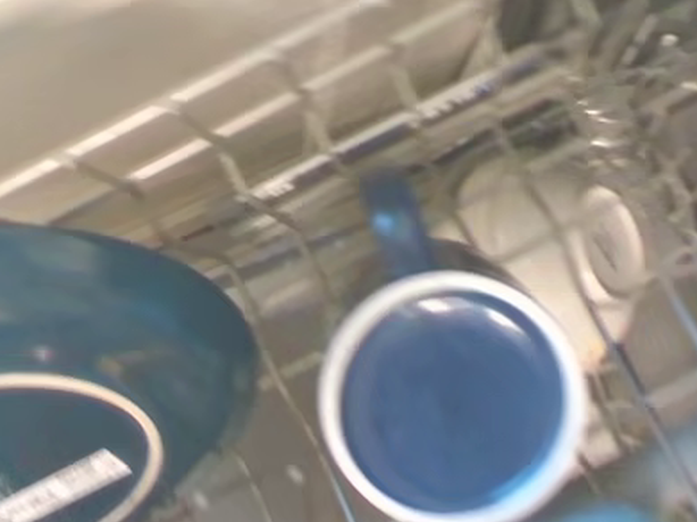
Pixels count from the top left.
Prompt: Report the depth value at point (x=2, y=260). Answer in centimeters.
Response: 31.0

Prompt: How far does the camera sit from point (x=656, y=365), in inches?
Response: 30.5

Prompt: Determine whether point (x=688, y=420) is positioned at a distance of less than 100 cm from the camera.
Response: yes

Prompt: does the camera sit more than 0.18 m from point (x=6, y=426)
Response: yes

